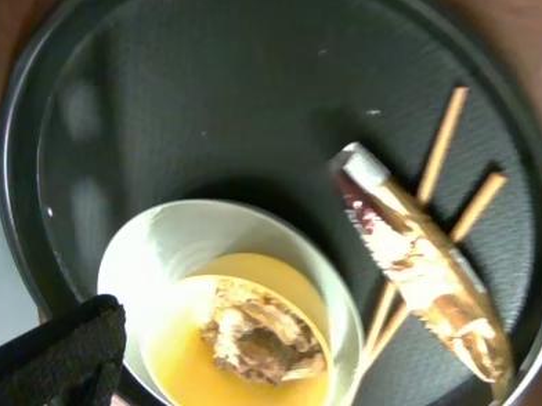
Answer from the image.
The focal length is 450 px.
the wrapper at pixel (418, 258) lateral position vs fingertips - 4.3cm to the right
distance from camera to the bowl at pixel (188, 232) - 29.2cm
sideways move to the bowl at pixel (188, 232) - 9.7cm to the left
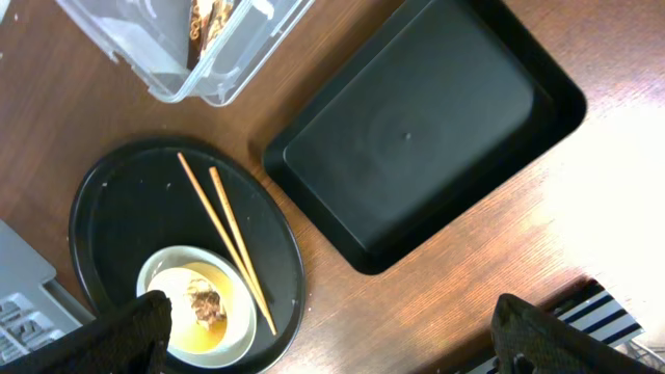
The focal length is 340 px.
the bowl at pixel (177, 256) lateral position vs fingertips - 20.8cm to the left
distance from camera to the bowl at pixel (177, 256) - 45.3cm
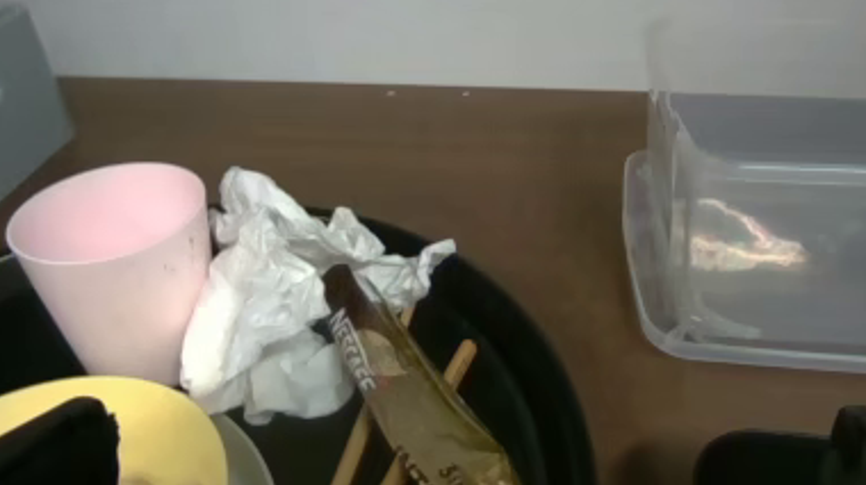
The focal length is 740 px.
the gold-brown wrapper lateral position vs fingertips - 0.6cm to the left
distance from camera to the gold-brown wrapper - 26.7cm
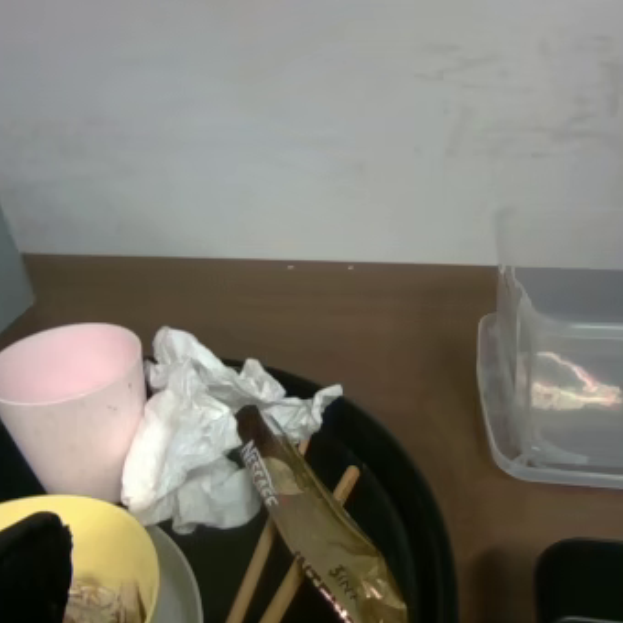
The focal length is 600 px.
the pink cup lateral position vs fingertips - 16.2cm to the left
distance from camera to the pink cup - 33.4cm
